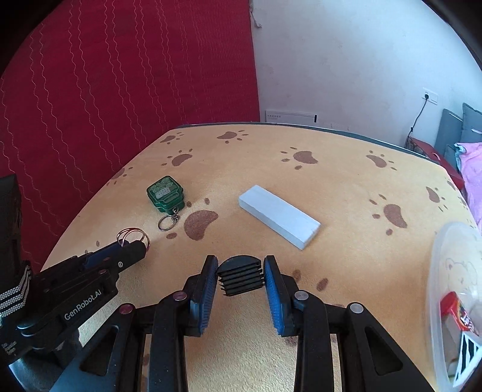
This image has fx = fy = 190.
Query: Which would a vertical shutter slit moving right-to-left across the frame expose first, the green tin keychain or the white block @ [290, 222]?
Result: the white block
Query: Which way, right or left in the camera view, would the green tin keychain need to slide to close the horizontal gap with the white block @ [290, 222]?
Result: right
